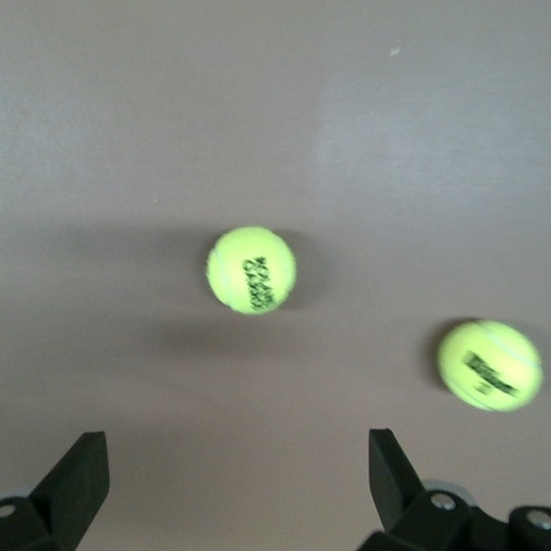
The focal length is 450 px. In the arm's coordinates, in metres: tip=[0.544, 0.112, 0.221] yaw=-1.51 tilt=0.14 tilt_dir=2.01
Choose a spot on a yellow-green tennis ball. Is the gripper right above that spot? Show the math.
Yellow-green tennis ball: pixel (488, 361)
Where the gripper would land: (285, 304)
Gap right in the picture ≈ 0.152 m
Gap up in the picture ≈ -0.029 m
Picture right, in the arm's axes = (cos(yaw), sin(yaw)) = (cos(-1.51), sin(-1.51)) = (0.061, -0.998)
Picture up, in the arm's axes = (-sin(yaw), cos(yaw)) = (0.998, 0.061)
Move = gap right × picture right + gap up × picture up = 0.152 × (0.061, -0.998) + (-0.029) × (0.998, 0.061) = (-0.020, -0.153) m
Target = tip + move = (0.544, 0.112) + (-0.020, -0.153) = (0.524, -0.041) m
Length of the move = √((-0.020)² + (-0.153)²) = 0.154 m
Lined up (within 0.02 m)? 0.154 ≥ 0.02, so no
